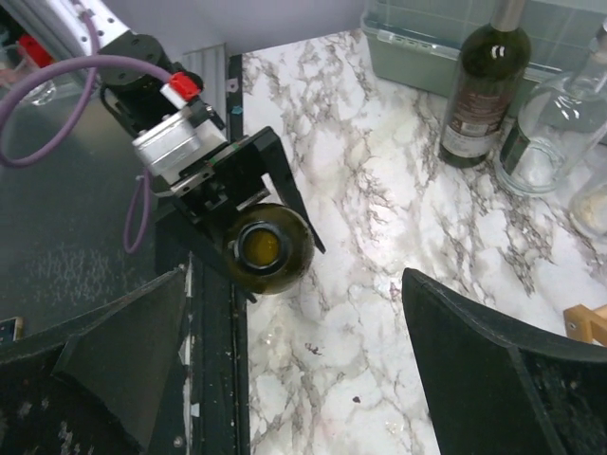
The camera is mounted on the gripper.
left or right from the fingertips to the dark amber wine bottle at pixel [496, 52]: right
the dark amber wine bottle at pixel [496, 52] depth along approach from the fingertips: 30.4 centimeters
